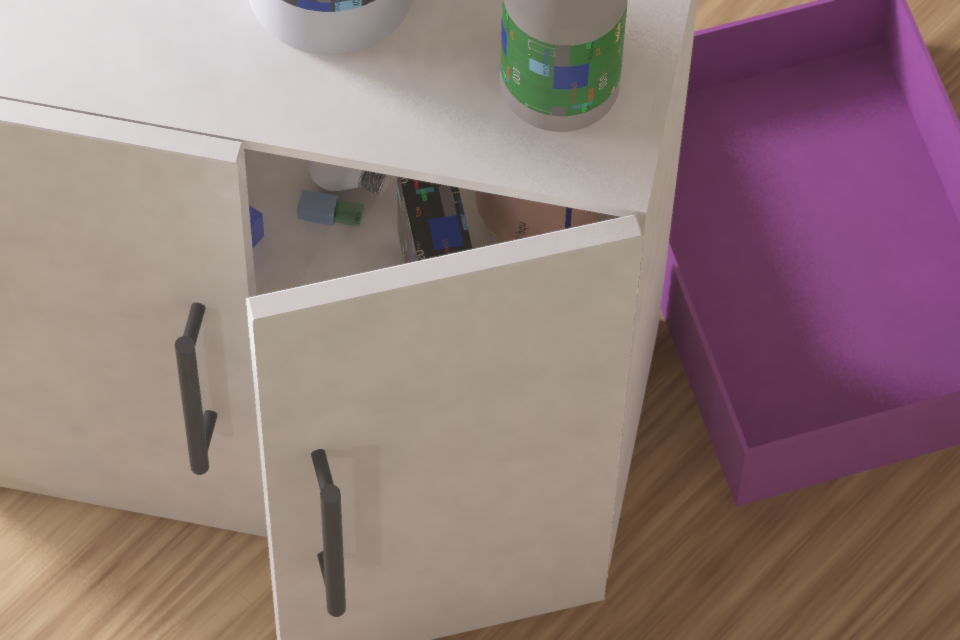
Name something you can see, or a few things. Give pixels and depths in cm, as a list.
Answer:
- plug [328,209]: 201.7 cm

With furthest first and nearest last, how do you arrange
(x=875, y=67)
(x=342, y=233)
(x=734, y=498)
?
(x=875, y=67)
(x=734, y=498)
(x=342, y=233)

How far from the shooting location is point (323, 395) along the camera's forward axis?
6.019 ft

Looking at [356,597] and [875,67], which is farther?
[875,67]

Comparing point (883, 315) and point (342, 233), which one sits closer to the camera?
point (342, 233)

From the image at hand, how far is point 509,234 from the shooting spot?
6.589 ft

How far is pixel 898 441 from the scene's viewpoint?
2186 mm

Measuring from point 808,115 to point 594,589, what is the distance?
0.382 m

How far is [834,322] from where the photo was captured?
2257mm

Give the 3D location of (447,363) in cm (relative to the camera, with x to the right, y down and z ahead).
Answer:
(-1.7, 2.3, 183.9)

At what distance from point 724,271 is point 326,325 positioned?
55.6cm

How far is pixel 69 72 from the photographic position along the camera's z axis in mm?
1816

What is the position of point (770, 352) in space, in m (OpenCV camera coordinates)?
(0.185, 0.021, 2.245)

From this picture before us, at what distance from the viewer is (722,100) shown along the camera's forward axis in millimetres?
2336

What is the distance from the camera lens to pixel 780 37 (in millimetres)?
2312

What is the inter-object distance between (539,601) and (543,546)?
0.078 m

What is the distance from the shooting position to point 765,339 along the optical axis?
225.0cm

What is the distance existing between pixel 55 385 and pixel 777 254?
0.500 metres
